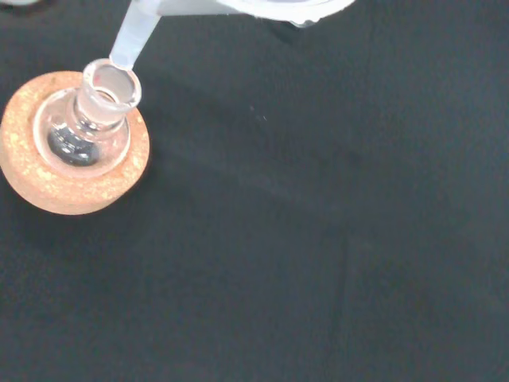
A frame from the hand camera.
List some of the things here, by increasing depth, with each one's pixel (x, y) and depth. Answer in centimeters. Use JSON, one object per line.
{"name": "clear glass flask", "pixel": [83, 131], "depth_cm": 24.8}
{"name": "cork ring stand", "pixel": [23, 165], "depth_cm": 25.1}

